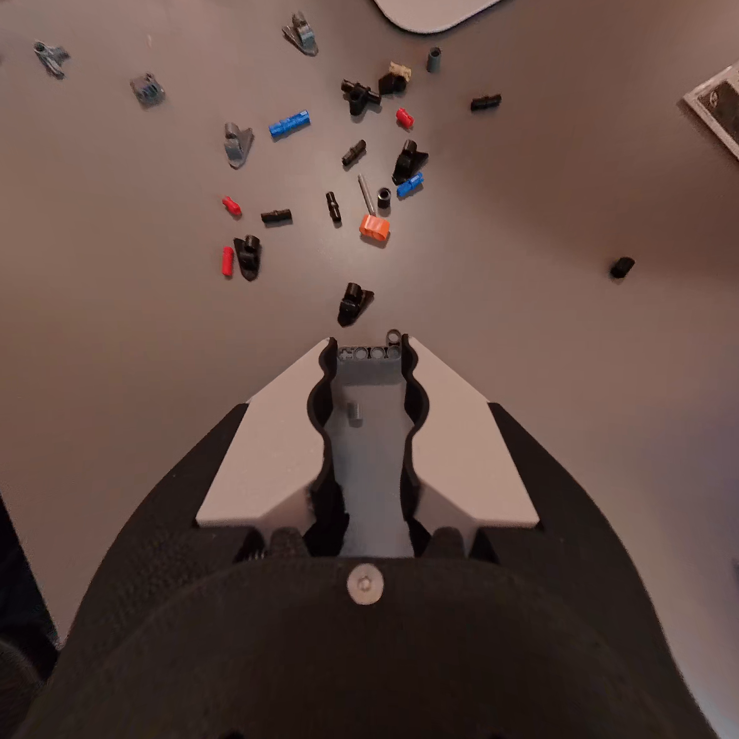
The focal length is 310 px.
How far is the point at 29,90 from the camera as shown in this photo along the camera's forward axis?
18.2 centimetres

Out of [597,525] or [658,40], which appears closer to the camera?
[597,525]

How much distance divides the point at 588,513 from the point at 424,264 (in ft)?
0.452

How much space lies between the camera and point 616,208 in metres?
0.172

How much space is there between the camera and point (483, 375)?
0.163m

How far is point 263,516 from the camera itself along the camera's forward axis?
2.47 inches

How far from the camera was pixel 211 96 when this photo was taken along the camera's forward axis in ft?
0.595

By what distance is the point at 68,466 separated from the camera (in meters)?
0.158

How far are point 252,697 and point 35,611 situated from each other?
1.217 feet

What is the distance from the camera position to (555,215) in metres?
0.172

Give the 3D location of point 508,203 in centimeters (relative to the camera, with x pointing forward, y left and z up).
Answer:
(17.3, -7.8, 9.3)

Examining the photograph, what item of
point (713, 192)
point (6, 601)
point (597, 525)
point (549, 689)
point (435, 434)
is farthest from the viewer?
point (6, 601)

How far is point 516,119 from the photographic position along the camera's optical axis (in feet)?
0.586

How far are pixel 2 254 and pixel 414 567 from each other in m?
0.260

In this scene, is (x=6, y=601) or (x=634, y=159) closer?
(x=634, y=159)

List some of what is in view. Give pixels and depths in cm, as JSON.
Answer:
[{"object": "sticker sheet", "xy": [719, 108], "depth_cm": 17.8}, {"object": "small grey pin", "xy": [353, 412], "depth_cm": 15.4}]

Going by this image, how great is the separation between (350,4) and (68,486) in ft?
1.033

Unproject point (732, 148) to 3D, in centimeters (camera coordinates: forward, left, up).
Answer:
(17.5, -20.5, 12.5)
